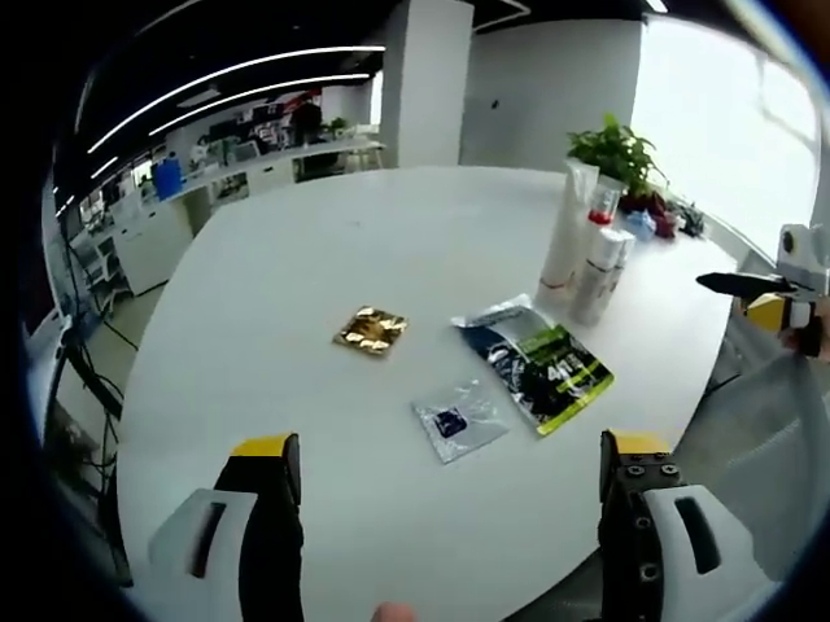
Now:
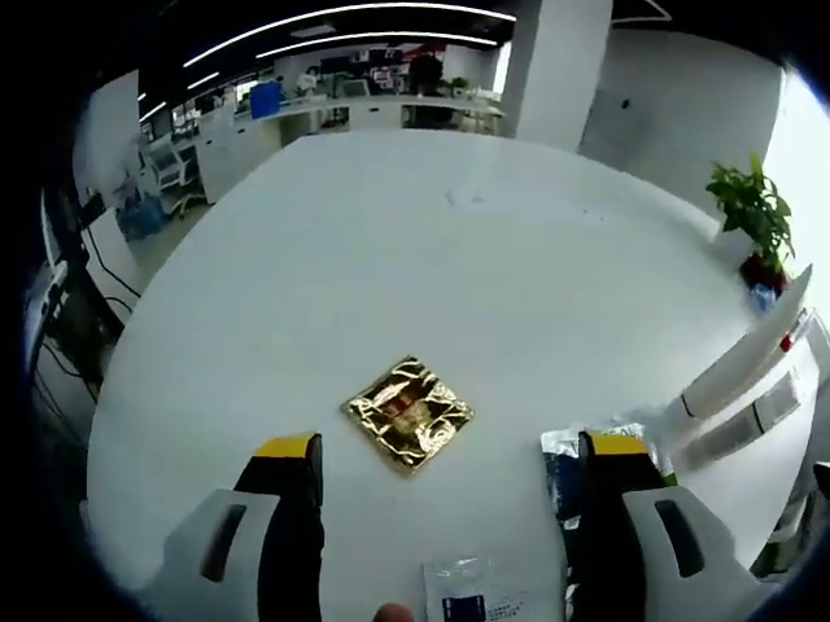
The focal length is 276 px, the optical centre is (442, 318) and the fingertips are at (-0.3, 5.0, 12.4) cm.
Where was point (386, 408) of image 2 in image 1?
[359, 330]
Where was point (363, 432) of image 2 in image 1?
[347, 345]
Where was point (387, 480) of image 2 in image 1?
[367, 364]
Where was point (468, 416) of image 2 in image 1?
[407, 323]
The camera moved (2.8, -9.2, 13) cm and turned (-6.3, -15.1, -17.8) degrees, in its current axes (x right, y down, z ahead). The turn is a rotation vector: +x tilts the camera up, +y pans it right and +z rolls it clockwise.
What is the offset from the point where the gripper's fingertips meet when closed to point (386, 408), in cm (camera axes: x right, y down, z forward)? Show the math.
Same point in image 1: (359, 330)
Lens distortion: small
Without the rotation = (359, 330) rotated by (6.3, 15.1, 17.8) degrees = (438, 286)
Parallax in y = 286 - 408 = -122 px
Pixels from centre = 286 - 318 = -32 px
Depth = (focal length · move down - pixels from centre · move ahead) / parallax = (276 · (-9.2) - (-32) · 13) / (-122) = (-2539.2 - (-416)) / (-122) = -2123.2 / (-122) = 17.4 cm
Right of the camera ≈ -3.7 cm
Down from the camera ≈ 6.0 cm
Offset = (right, down, depth) - fingertips = (-3.7, 6.0, 17.4) - (-0.3, 5.0, 12.4) = (-3.4, 1.0, 5.0) cm
Between the fingers? no
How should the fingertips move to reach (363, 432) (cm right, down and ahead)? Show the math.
Same point in image 1: (347, 345)
Lens distortion: too large to triangulate
Depth by eye ≈ 15.7 cm
Right of the camera ≈ -4.9 cm
Down from the camera ≈ 7.1 cm
Offset = (right, down, depth) - fingertips = (-4.9, 7.1, 15.7) - (-0.3, 5.0, 12.4) = (-4.6, 2.1, 3.3) cm
Between the fingers? no
